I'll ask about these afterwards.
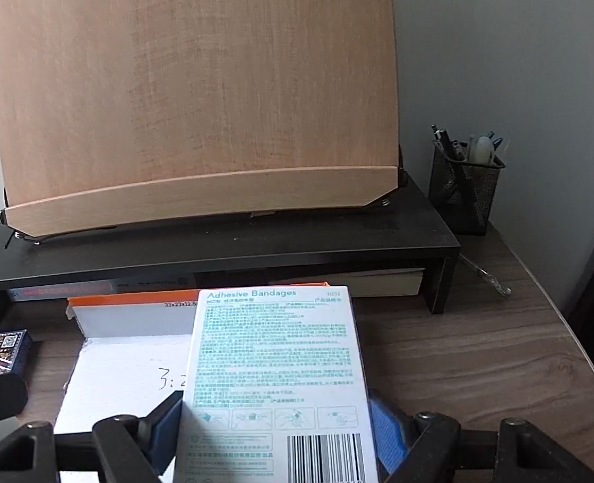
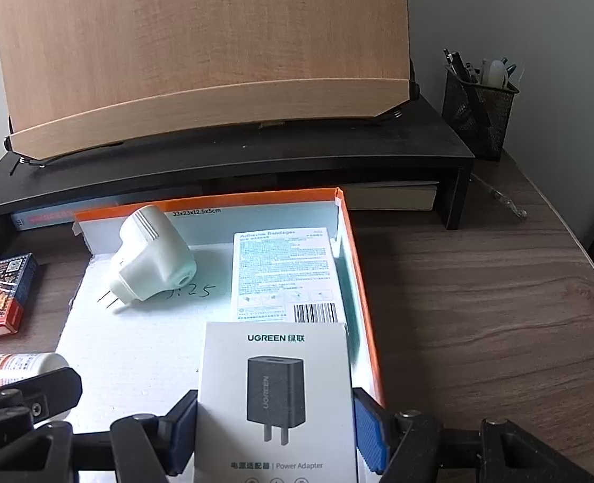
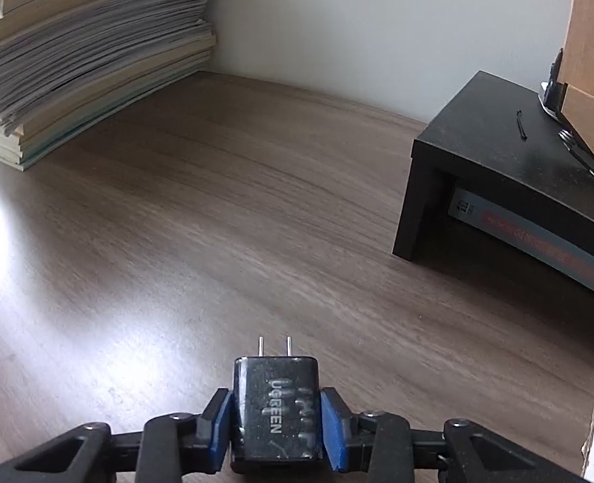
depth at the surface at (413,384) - 17 centimetres
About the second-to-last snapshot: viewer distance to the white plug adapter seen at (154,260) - 26 centimetres
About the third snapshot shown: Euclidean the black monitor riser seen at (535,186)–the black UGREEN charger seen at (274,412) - 15 centimetres
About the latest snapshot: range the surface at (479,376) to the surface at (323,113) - 29 centimetres
